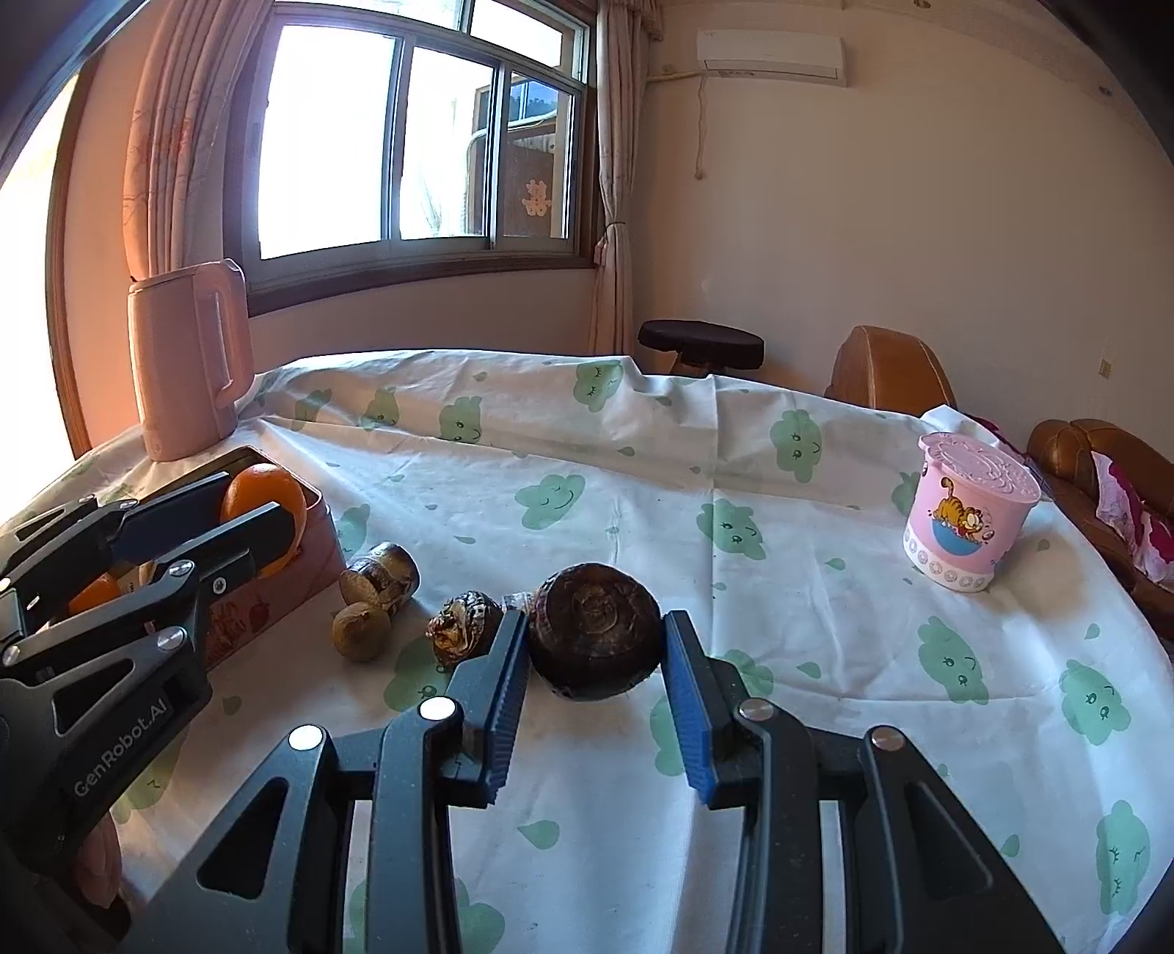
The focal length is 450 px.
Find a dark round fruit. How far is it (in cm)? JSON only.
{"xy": [596, 637], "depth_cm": 10.8}
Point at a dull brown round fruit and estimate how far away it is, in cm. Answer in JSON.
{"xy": [360, 630], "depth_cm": 17.3}
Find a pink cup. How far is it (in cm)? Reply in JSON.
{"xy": [976, 494], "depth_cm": 20.3}
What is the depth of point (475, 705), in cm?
8.0
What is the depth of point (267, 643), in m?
0.179
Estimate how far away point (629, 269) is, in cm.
211.8
